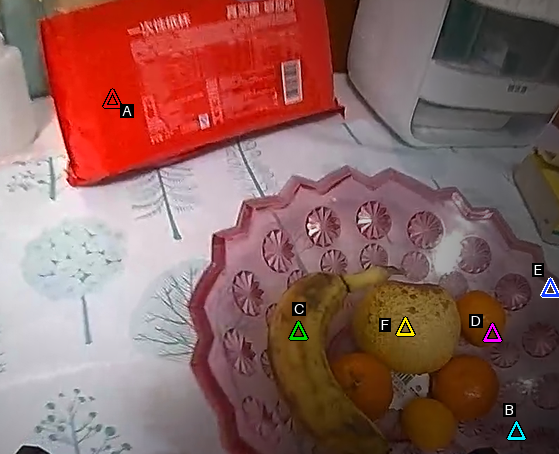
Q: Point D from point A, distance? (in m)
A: The straight-line distance between point D and point A is 0.340 meters.
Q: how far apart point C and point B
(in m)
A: Point C and point B sit about 0.163 meters from each other.
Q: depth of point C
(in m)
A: Point C lies at roughly 0.273 meters from the camera.
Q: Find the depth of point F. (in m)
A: The distance between the lens and point F is 0.280 meters.
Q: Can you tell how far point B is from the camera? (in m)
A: The image puts point B at a depth of 0.268 meters.
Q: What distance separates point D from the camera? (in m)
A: Point D sits 0.303 meters from the camera.
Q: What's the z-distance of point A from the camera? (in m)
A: The depth of point A is 0.366 meters.
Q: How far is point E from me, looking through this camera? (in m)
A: From where the picture was taken, point E is about 0.318 meters away.
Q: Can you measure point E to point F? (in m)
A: Point E and point F are 0.136 meters apart.
